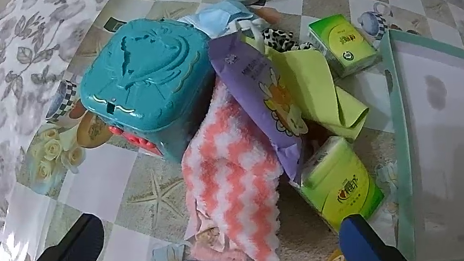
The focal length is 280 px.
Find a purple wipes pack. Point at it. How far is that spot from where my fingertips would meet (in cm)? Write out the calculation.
Where the fingertips would meet: pixel (219, 208), depth ≈ 13.1 cm
Purple wipes pack: pixel (262, 84), depth ≈ 16.1 cm
Forward = object depth - fingertip depth = 16.1 - 13.1 = 3.0 cm
Right of the fingertips ≈ 2.5 cm
Down from the fingertips ≈ -6.6 cm
Distance = sqrt(forward^2 + right^2 + down^2) = sqrt(3.0^2 + 2.5^2 + (-6.6)^2) = 7.7 cm
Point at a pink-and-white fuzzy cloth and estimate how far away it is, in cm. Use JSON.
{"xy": [235, 175], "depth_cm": 18.6}
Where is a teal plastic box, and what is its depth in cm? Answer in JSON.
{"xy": [139, 79], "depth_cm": 16.4}
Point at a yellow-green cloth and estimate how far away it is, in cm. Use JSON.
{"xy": [317, 89], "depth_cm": 18.9}
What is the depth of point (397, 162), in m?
0.213
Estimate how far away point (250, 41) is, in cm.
21.1
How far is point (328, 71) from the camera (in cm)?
18.9
